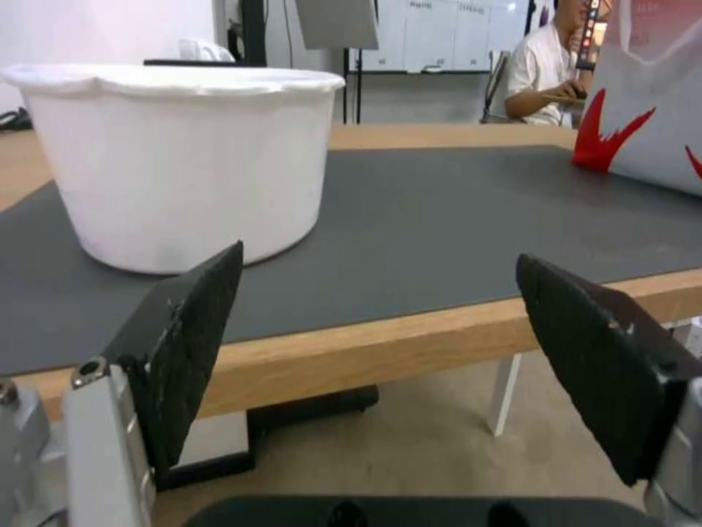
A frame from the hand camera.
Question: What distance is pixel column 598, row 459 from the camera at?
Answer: 1164 mm.

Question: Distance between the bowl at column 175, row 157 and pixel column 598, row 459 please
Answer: 1430 mm.

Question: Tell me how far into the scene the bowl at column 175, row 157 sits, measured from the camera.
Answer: 206 mm.

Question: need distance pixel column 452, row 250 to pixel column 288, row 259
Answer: 129 mm.

